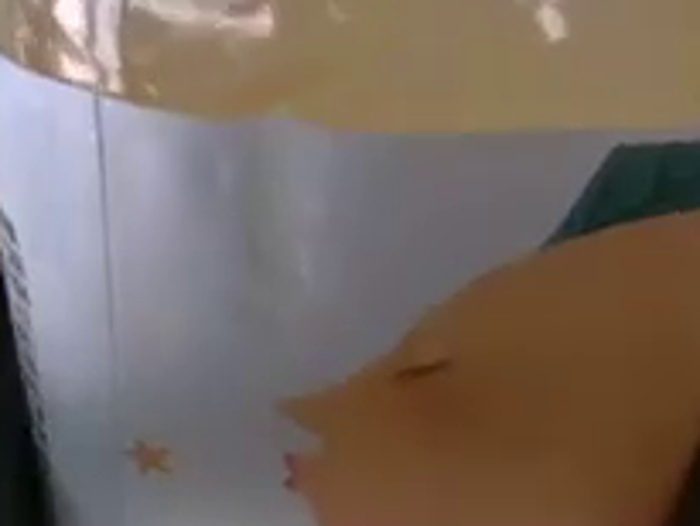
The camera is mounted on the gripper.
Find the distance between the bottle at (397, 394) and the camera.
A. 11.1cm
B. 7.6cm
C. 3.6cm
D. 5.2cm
B. 7.6cm

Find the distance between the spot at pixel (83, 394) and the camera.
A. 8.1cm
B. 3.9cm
A. 8.1cm

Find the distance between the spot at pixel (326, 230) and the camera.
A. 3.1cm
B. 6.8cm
B. 6.8cm

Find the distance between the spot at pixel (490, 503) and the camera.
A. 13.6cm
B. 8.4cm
B. 8.4cm

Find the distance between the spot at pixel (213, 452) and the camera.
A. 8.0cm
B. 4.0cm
A. 8.0cm

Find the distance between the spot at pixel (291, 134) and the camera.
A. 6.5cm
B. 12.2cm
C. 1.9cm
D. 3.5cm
A. 6.5cm

